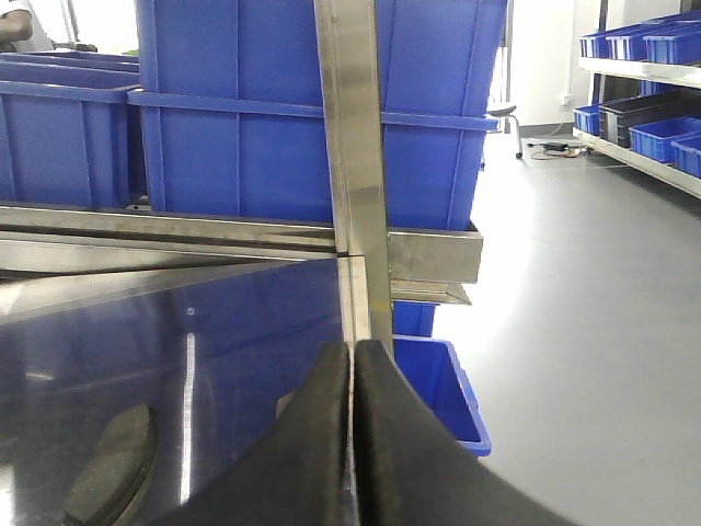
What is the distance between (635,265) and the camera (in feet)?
8.20

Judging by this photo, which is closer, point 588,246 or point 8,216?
point 8,216

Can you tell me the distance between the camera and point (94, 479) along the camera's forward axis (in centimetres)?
33.0

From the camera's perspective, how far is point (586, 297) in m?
2.25

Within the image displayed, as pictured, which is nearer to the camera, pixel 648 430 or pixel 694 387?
pixel 648 430

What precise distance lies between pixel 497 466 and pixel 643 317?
101.8 centimetres

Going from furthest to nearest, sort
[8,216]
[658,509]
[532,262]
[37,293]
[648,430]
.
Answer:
1. [532,262]
2. [648,430]
3. [658,509]
4. [8,216]
5. [37,293]

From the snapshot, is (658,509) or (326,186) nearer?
(326,186)

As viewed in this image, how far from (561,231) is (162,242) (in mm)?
2647

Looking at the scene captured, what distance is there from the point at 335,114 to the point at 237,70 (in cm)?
16.2

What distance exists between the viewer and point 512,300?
2.29 m

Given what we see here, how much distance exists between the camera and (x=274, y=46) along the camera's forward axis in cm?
67.3

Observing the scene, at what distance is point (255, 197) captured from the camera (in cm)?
74.5

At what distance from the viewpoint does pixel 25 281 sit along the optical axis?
660mm

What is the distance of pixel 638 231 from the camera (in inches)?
112.81

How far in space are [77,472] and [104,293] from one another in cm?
29.5

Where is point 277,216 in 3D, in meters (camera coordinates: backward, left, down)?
(-0.755, 0.101, -0.040)

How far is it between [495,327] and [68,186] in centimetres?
169.4

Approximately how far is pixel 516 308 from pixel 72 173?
1.85 m

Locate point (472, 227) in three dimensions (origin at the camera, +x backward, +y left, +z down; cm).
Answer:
(-76.6, -17.3, -2.5)

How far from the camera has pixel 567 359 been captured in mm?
1855

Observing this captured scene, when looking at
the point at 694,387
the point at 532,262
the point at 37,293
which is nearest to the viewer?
the point at 37,293

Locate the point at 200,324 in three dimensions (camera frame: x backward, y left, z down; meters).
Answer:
(-0.528, 0.145, 0.078)
